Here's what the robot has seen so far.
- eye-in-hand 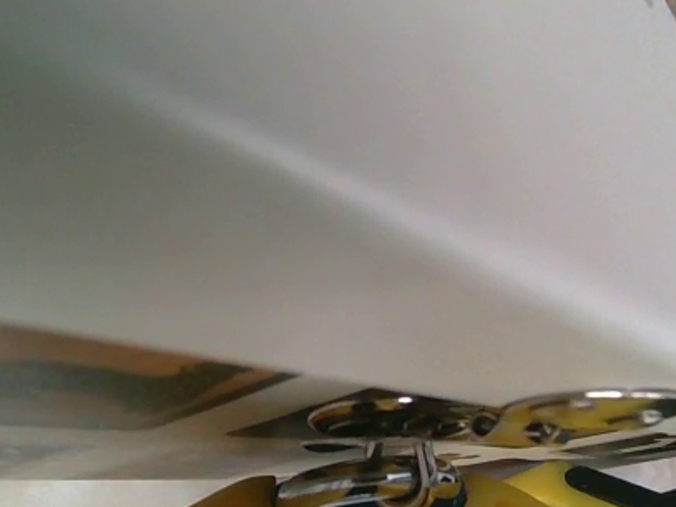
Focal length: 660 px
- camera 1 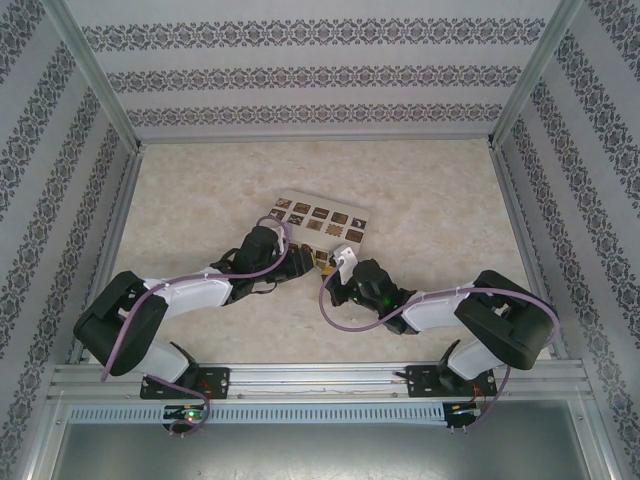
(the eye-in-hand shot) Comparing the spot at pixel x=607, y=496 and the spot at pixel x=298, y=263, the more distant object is the spot at pixel x=607, y=496.
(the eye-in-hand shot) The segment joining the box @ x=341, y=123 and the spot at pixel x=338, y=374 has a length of three centimetres.
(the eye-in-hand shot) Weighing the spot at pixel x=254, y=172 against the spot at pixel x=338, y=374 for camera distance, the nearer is the spot at pixel x=254, y=172.
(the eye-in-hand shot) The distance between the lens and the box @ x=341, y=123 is four centimetres.
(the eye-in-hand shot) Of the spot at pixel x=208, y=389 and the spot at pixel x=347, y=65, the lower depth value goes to the spot at pixel x=347, y=65.
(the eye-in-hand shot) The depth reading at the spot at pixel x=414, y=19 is five centimetres.
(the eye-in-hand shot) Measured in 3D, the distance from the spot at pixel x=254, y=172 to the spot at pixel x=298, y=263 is one centimetre.
